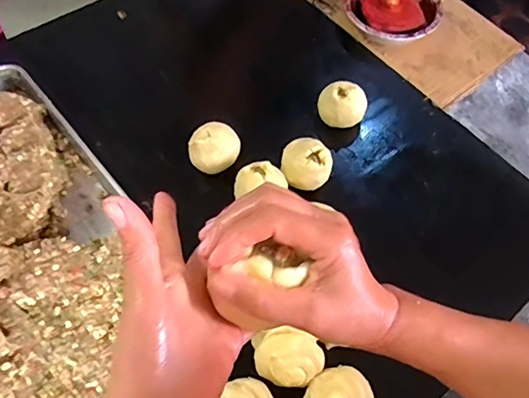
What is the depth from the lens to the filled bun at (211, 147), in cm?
72.4
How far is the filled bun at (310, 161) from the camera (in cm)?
71.9
